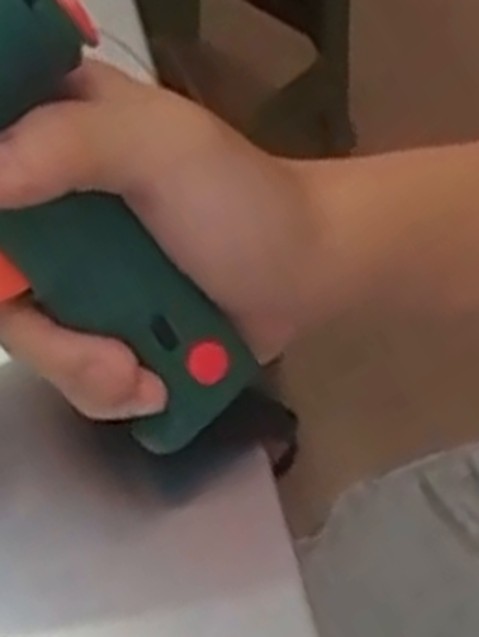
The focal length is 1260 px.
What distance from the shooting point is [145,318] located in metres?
0.347

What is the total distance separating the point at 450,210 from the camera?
0.379 m

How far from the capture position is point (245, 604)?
35.4 centimetres

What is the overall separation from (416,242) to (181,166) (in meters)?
0.085

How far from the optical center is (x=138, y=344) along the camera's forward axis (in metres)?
0.349

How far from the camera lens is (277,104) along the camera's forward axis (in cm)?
125.6

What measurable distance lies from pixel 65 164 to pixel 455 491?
265 millimetres

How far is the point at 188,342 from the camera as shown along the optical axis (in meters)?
0.355

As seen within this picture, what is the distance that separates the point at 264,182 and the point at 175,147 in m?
0.031

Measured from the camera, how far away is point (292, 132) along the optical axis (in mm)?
1292

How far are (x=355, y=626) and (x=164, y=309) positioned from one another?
0.499 ft

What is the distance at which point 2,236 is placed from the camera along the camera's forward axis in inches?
12.79

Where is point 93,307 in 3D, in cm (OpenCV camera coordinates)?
(-3.9, -0.3, 34.0)

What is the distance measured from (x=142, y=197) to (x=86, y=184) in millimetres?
18

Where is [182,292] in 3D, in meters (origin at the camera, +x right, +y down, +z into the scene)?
(-0.016, -0.007, 0.350)

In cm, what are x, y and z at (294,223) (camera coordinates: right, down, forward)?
(1.5, -2.7, 35.8)

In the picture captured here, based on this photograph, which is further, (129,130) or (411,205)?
(411,205)

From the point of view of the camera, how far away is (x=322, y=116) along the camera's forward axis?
1.296 metres

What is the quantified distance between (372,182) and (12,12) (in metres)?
0.118
